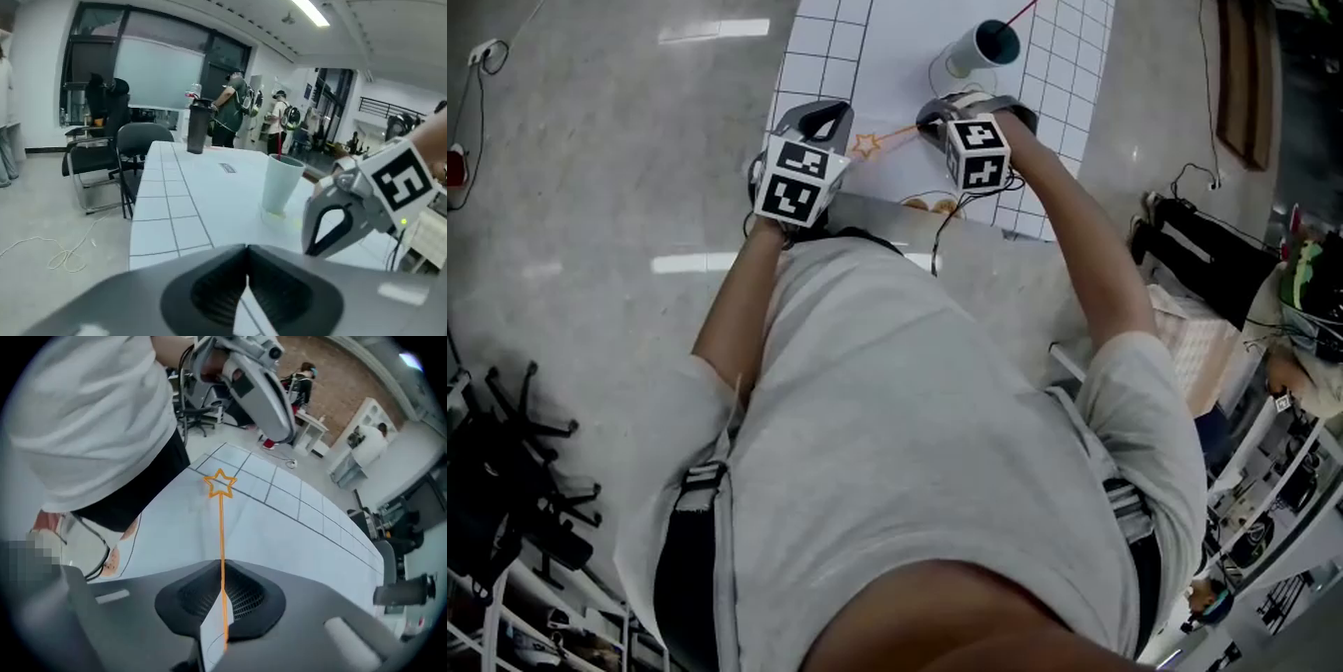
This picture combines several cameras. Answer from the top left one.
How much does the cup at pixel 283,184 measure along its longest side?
145mm

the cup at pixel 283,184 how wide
68mm

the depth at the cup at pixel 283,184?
314mm

